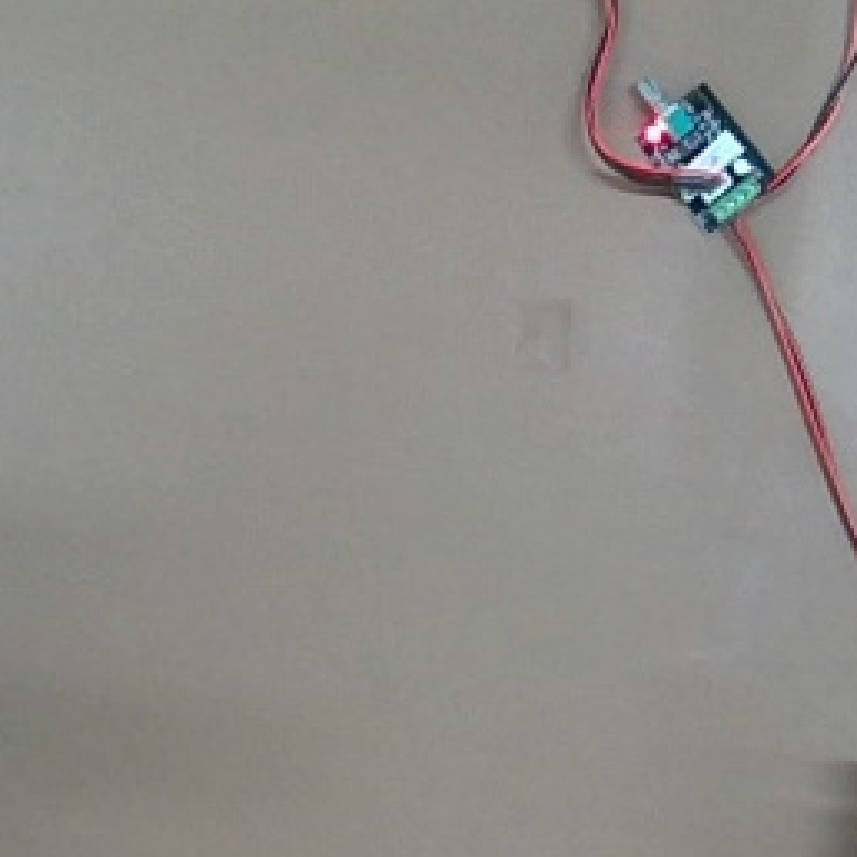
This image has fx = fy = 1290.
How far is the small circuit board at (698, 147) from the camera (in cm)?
51.6
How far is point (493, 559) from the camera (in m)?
0.545
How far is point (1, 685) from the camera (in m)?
0.546
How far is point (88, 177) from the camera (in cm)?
51.9
